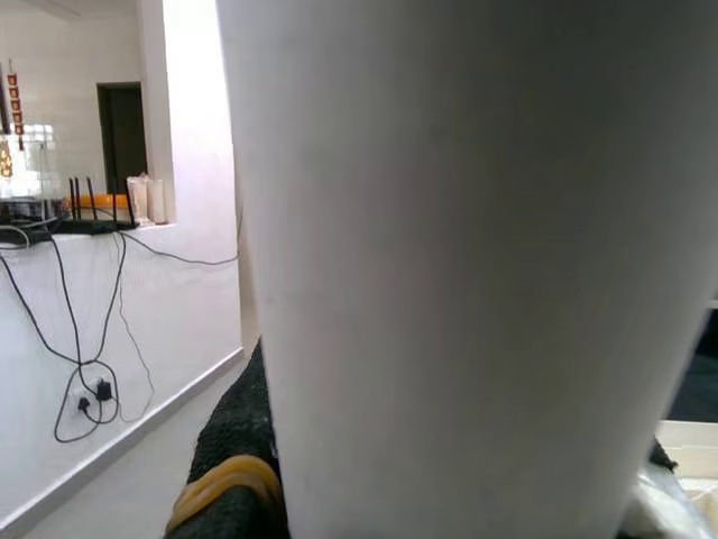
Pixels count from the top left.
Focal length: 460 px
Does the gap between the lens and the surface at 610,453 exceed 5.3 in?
nope
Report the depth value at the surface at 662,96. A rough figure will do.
5 cm
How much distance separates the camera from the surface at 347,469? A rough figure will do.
6 cm
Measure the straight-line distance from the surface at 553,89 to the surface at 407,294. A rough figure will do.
3 cm
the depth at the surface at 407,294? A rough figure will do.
5 cm
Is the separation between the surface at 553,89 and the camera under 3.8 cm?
nope
